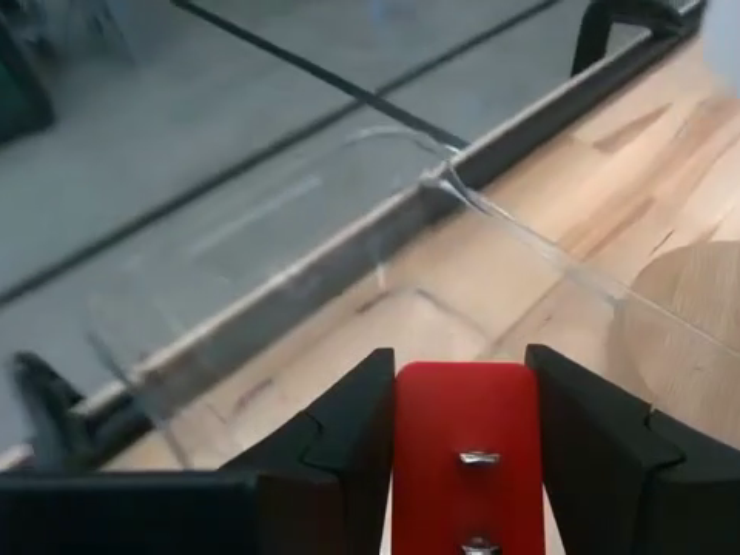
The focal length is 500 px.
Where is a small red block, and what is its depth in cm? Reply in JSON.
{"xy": [466, 447], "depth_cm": 8.7}
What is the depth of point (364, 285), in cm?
32.8
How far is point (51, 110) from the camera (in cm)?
232.5
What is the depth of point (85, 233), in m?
1.77
